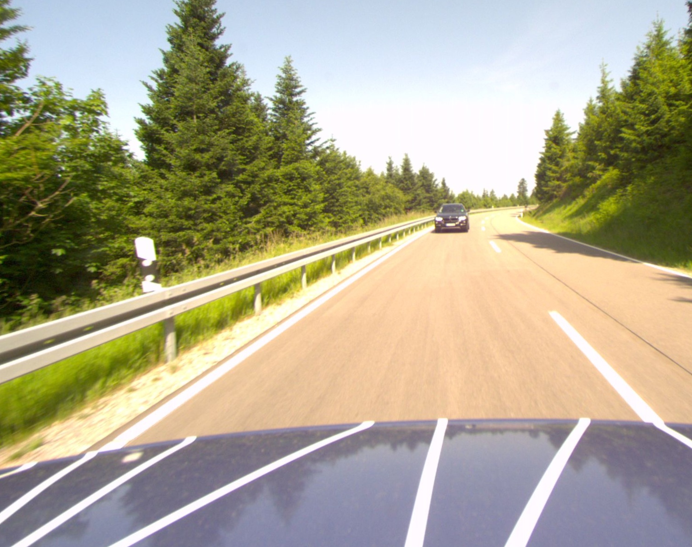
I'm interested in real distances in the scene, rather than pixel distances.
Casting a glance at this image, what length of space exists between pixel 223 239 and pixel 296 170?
7081 mm

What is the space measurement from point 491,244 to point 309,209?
11167 mm

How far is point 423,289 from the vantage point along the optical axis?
336 inches

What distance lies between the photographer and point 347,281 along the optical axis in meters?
10.1

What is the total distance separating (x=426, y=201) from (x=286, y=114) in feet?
125

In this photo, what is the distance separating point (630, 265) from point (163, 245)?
1698 cm

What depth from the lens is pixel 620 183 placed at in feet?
76.2

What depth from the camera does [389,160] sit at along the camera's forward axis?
197ft

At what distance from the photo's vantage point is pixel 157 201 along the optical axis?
57.9 feet

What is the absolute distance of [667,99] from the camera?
61.9ft

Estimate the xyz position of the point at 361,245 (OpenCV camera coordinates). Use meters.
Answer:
(0.58, -0.85, 13.17)

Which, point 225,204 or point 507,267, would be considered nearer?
point 507,267

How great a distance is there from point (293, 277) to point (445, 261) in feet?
16.7

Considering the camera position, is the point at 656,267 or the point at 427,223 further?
the point at 427,223

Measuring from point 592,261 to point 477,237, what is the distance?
9.57 m

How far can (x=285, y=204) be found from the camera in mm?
24043

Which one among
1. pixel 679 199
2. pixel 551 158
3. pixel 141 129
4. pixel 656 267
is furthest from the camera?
pixel 551 158

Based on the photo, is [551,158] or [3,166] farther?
[551,158]

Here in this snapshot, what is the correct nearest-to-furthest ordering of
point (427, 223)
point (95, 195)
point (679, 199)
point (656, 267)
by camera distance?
point (656, 267) < point (95, 195) < point (679, 199) < point (427, 223)

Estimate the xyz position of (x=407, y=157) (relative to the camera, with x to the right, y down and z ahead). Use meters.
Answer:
(9.09, -16.96, 59.83)

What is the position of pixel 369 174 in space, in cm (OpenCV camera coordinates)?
(260, -1028, 4335)

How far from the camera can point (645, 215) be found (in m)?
15.4

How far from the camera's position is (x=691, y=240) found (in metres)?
11.2
